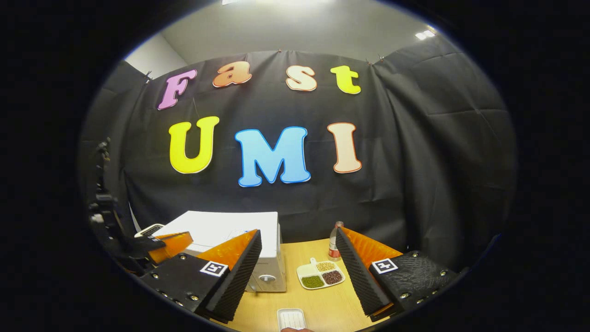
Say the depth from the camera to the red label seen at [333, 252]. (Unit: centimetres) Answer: About 47.2 centimetres.
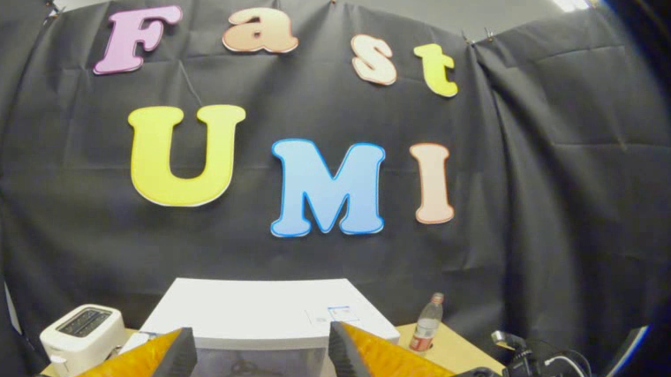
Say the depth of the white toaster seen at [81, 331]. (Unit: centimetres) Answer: About 32.8 centimetres.
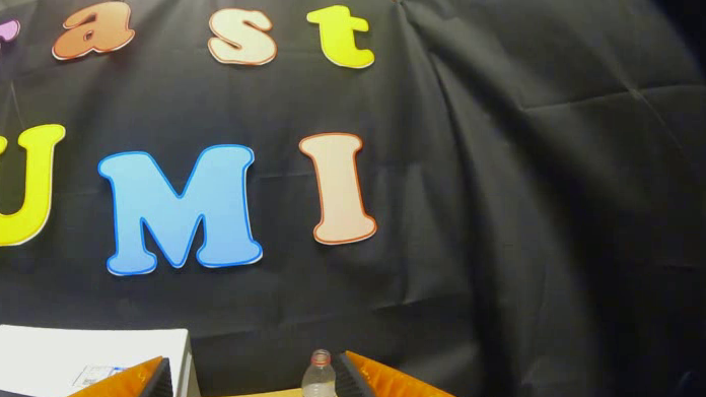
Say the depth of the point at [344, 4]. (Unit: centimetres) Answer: About 89.8 centimetres.
